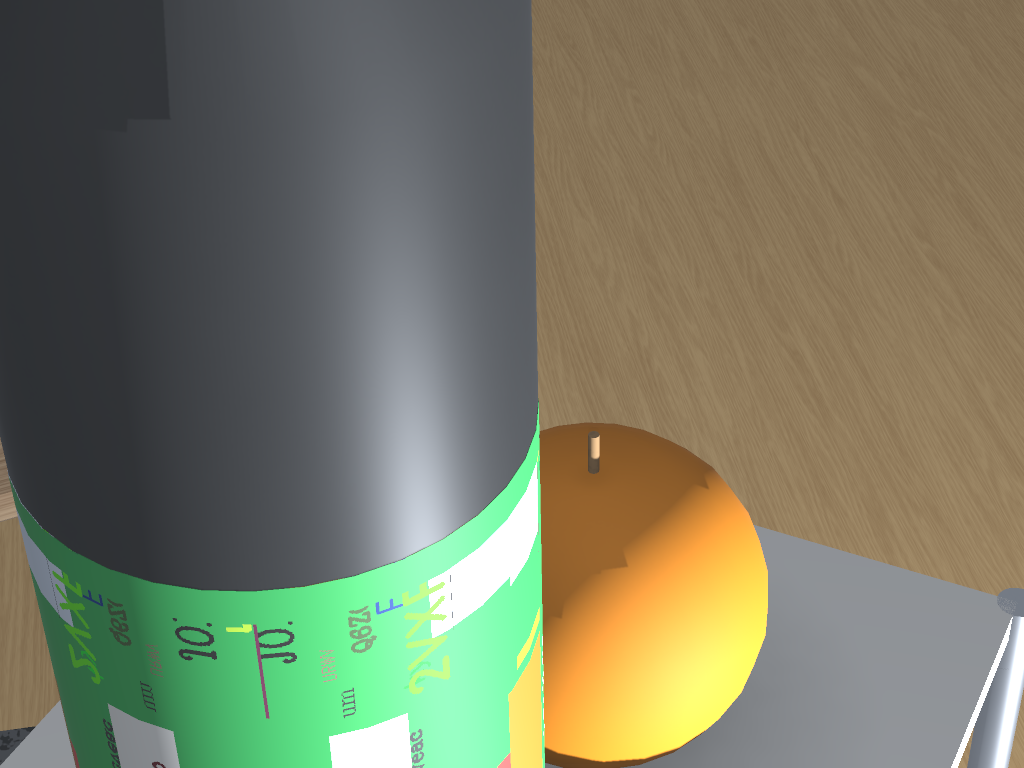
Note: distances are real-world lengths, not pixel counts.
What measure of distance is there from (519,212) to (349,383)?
37 mm

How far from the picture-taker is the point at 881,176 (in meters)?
3.002

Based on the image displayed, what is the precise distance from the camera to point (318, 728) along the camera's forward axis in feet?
1.006

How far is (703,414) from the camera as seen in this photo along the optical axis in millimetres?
2536

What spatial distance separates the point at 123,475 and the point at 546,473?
168mm

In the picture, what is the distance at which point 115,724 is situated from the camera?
318 millimetres

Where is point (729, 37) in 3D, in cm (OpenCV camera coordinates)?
(37.9, -60.4, 338.4)

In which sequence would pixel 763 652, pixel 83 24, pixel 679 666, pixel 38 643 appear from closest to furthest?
1. pixel 83 24
2. pixel 679 666
3. pixel 763 652
4. pixel 38 643

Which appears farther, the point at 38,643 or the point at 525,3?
the point at 38,643

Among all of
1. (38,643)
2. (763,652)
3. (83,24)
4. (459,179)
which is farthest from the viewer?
(38,643)

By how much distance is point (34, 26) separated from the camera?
243mm

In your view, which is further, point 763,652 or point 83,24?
point 763,652

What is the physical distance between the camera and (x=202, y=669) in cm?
29.9

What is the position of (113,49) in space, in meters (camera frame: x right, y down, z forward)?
(-0.049, -0.041, 0.240)

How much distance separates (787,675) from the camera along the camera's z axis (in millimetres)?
486

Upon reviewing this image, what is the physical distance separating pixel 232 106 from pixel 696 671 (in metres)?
0.220

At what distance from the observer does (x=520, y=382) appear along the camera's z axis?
30.1cm

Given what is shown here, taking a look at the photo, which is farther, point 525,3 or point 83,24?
point 525,3

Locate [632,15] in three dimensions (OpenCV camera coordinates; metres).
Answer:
(0.215, -0.657, 3.460)

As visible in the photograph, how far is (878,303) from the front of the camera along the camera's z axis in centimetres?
272.9

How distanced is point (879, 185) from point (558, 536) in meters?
2.641

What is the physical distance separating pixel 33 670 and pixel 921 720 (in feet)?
6.062

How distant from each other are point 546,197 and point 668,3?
695mm
